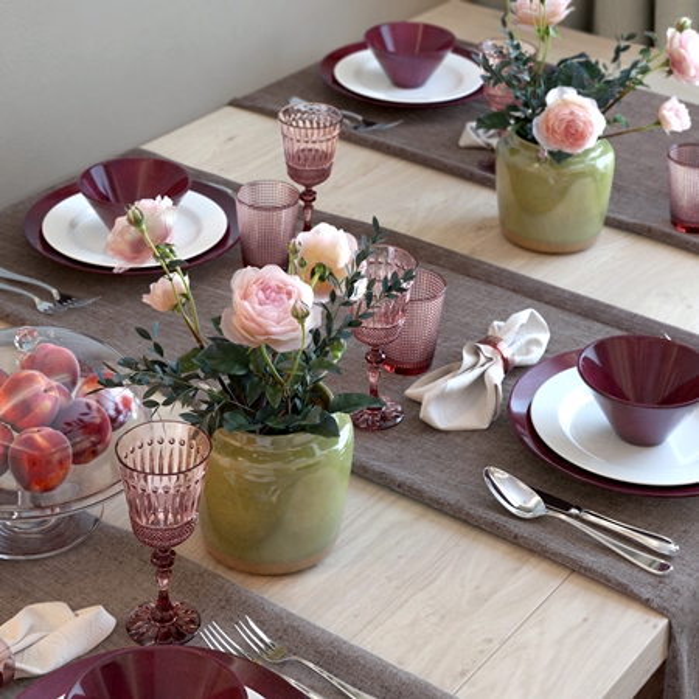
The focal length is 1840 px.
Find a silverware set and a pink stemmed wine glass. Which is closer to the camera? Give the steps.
Silverware set: at (575, 514), depth ≈ 162.7 cm
Pink stemmed wine glass: at (163, 516), depth ≈ 145.1 cm
Depths: 145.1 < 162.7
Answer: pink stemmed wine glass
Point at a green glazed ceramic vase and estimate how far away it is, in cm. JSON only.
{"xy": [275, 497], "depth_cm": 153.4}
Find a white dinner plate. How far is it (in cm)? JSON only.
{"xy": [93, 233], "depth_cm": 207.0}
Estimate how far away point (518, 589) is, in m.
1.57
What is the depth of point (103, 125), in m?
2.60
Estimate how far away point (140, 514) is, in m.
1.45
